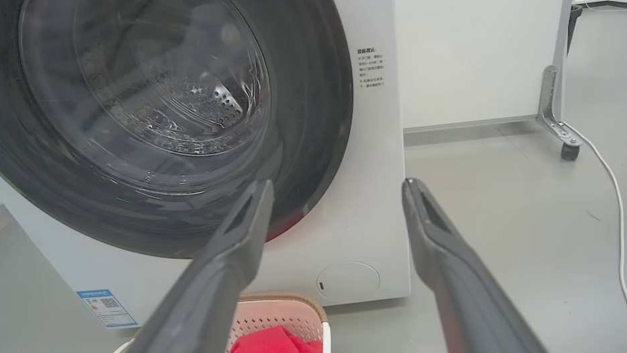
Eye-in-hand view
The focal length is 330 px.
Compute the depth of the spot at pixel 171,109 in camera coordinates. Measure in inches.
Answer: Close to 19.1 in.
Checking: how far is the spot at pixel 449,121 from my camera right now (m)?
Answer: The depth is 1.032 m.
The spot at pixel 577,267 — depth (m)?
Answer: That's 0.578 m.
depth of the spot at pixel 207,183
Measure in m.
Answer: Looks like 0.487 m.
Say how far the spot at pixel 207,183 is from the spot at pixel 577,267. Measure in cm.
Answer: Close to 69.5 cm.
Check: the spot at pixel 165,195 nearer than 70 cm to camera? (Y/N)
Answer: Y
